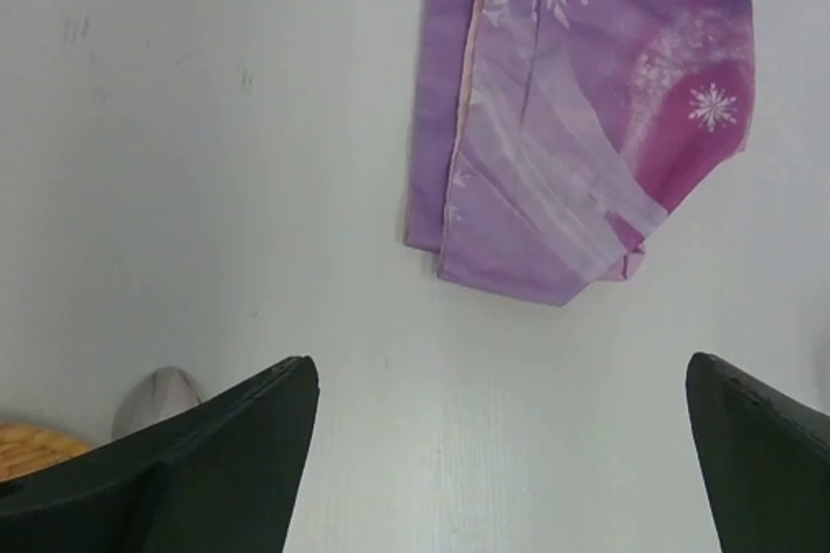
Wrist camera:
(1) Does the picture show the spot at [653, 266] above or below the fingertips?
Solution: Above.
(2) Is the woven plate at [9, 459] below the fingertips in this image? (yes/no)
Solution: Yes.
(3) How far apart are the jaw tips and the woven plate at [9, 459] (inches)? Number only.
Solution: 11.8
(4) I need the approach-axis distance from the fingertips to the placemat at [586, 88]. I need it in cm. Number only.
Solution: 36.5
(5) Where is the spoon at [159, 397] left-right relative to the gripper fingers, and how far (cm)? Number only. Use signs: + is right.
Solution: -19.0
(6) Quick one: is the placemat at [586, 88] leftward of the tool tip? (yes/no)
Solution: No.
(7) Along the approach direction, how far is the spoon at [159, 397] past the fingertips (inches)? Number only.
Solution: 3.9
